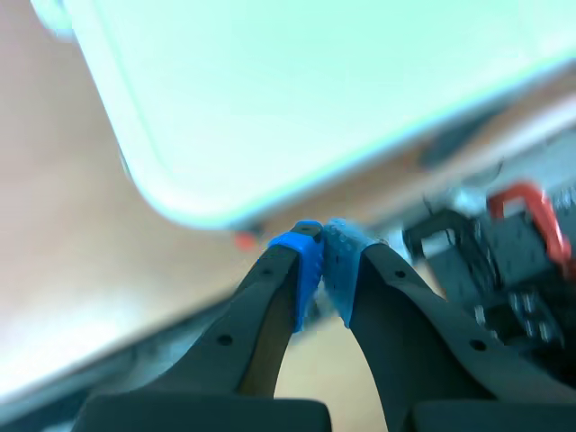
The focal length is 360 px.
1. how far is the surface at [158, 404] from the surface at [353, 265] in real life
(A) 74mm (B) 51mm
A
2. Is the surface at [158, 404] nearer the camera than the surface at [13, 271], or is it the reverse?
(A) the surface at [158, 404] (B) the surface at [13, 271]
A
3. How much more distant from the viewpoint is the surface at [49, 294] than the surface at [353, 265]?
(A) 116mm (B) 206mm (C) 366mm
C
4. How far is the surface at [197, 44] from me, looking through this camera?
(A) 260mm (B) 133mm
A
